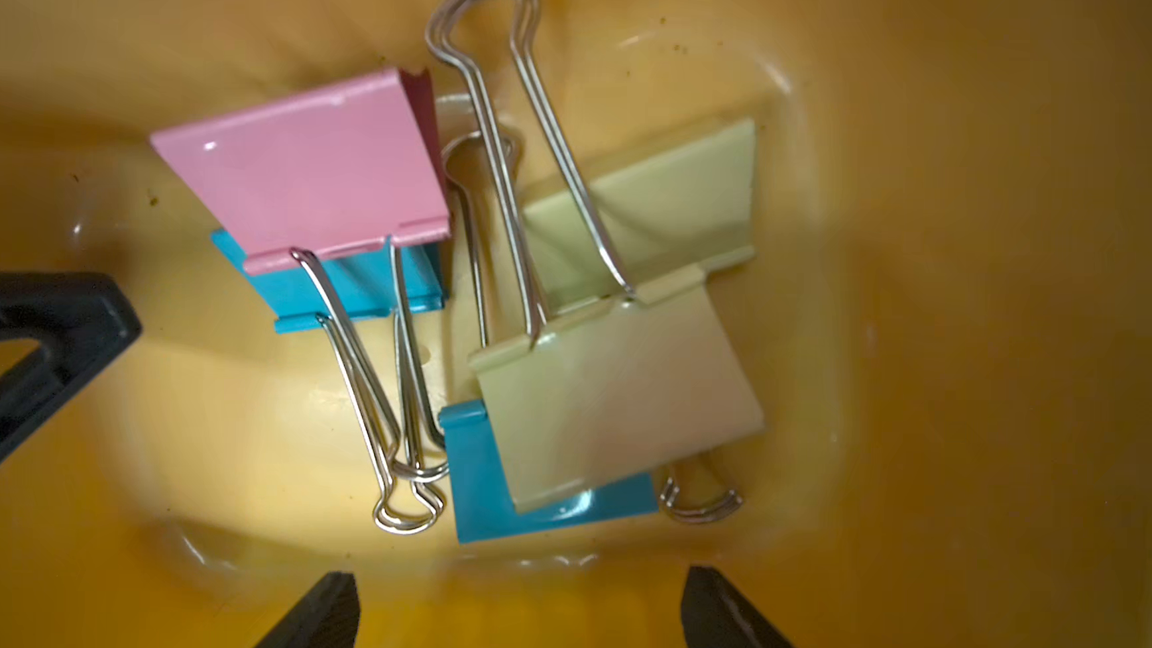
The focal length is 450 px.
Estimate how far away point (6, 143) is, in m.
0.12
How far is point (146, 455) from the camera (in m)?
0.16
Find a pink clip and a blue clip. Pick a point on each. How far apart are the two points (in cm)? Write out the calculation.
Pink clip: pixel (315, 171), depth ≈ 9.4 cm
Blue clip: pixel (359, 273), depth ≈ 11.5 cm
Offset across the image ≈ 1.7 cm
Depth offset = 11.5 − 9.4 = 2.1 cm
Distance = √(offset across the image² + depth offset²) = √(1.7² + 2.1²) = 2.7 cm
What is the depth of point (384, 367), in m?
0.14
